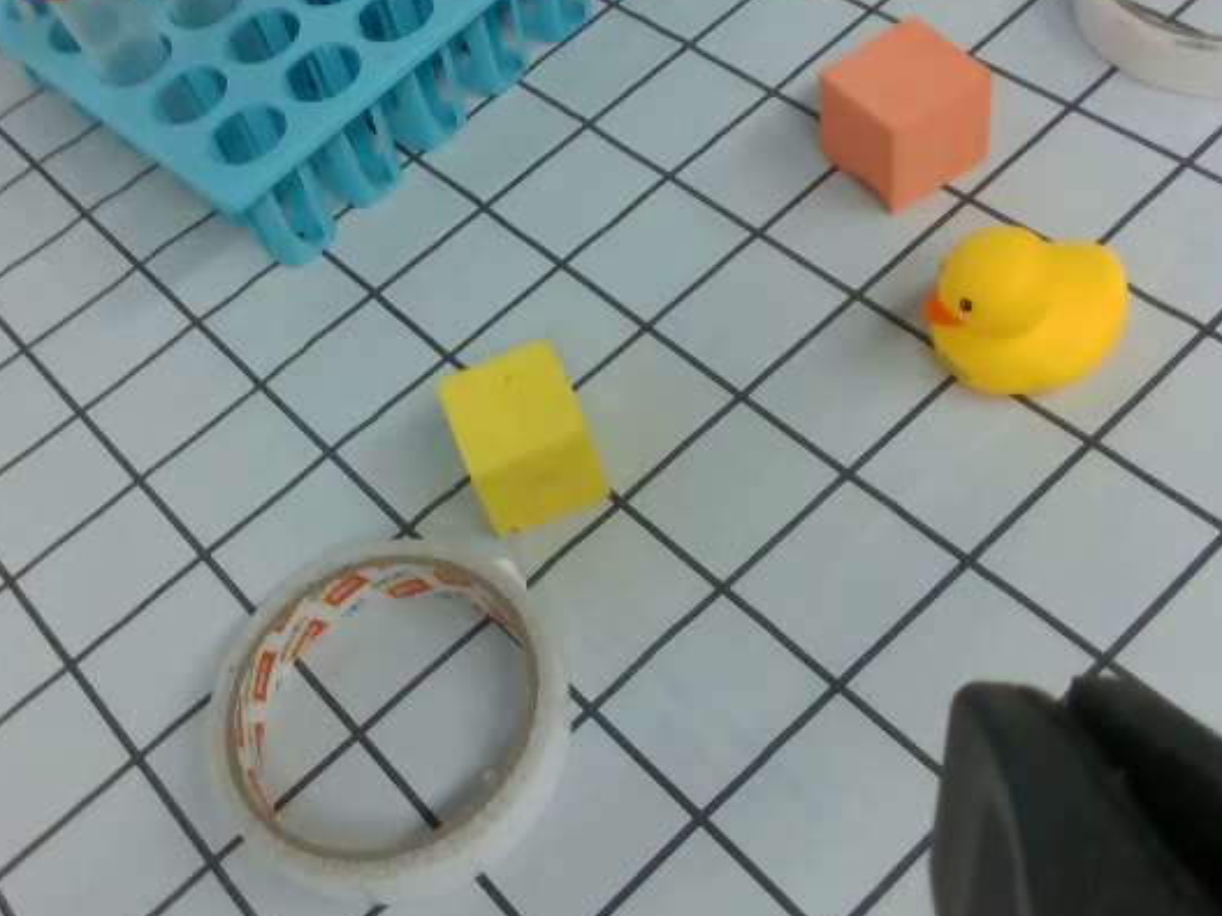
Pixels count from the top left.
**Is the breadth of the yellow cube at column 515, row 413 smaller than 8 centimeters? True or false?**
true

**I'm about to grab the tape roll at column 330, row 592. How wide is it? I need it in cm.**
8.8 centimeters

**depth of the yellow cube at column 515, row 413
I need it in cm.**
37.5 centimeters

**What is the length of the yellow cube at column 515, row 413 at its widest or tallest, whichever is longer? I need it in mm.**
46 millimeters

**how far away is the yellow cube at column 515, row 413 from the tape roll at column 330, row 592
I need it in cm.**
7.0 centimeters

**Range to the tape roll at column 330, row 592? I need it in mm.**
382 millimeters

